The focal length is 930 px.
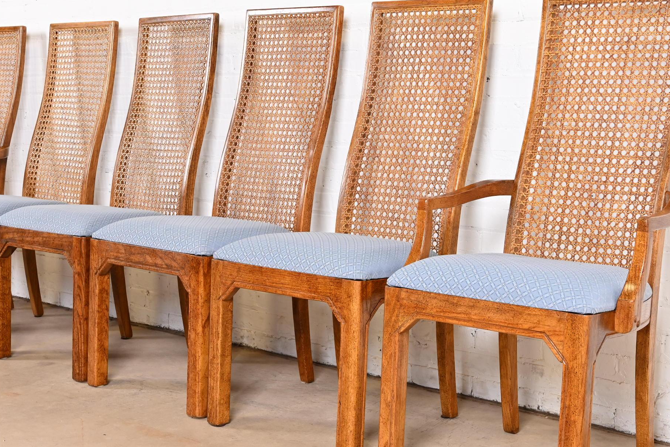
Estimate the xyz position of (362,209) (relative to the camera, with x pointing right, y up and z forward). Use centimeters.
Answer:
(8, 4, 274)

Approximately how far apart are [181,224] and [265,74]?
0.69 meters

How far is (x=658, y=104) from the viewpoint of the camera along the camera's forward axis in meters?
2.35

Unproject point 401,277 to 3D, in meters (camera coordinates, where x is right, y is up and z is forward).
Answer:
(0.15, -0.12, 2.05)

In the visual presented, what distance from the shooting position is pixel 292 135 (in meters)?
2.94

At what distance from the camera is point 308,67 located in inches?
116

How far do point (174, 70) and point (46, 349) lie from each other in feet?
3.53

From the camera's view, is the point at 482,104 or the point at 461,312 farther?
the point at 482,104

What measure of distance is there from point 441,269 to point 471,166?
33.6 inches

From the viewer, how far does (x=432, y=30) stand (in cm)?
270

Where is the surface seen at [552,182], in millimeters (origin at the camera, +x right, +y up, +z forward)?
(565, 106, 2457)

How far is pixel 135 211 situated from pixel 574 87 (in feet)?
4.70

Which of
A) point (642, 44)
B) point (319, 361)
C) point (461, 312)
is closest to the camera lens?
point (461, 312)

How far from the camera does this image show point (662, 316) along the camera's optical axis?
248cm

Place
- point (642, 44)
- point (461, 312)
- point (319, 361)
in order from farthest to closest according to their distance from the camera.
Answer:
point (319, 361) → point (642, 44) → point (461, 312)

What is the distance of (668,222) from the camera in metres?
2.05

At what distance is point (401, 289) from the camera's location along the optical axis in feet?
6.72

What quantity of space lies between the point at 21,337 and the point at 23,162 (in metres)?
1.02

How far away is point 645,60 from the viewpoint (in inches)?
93.6

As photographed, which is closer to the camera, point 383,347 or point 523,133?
point 383,347

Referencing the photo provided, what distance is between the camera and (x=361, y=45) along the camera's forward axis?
3.02 metres

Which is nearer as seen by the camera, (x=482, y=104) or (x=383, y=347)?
(x=383, y=347)

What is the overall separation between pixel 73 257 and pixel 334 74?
0.97 meters
